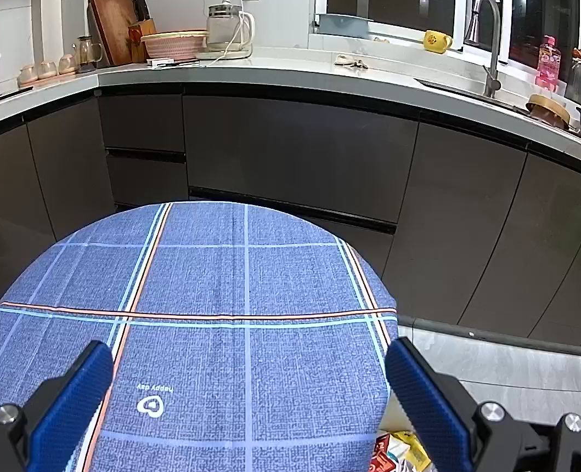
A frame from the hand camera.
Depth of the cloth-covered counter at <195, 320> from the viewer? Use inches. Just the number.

15.5

